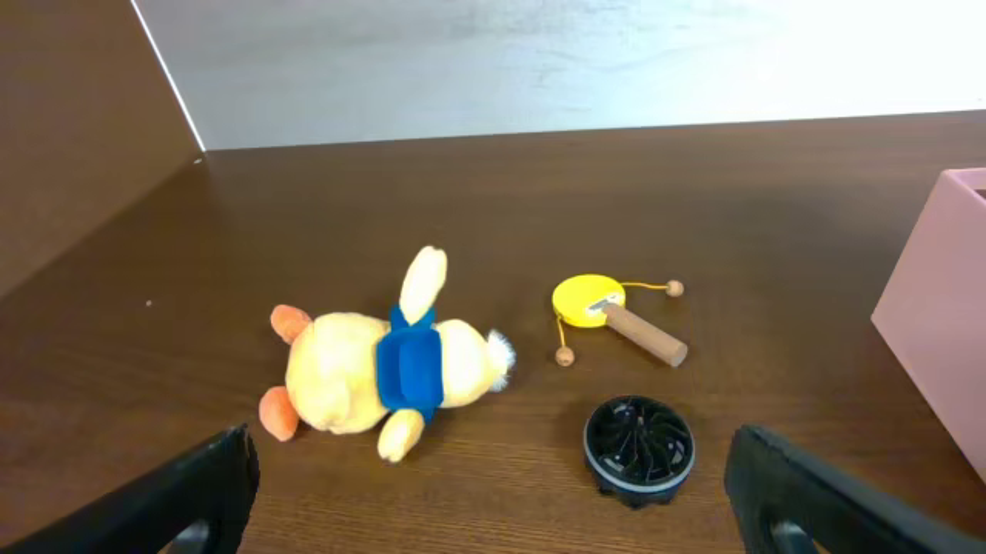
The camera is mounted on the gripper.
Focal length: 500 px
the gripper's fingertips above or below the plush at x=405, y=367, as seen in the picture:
Below.
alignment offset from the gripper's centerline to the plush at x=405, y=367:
2 in to the left; 3 in down.
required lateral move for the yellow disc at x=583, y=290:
Right.
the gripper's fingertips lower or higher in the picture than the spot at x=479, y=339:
Lower.
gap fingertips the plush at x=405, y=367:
7 in.
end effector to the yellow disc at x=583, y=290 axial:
9 in.
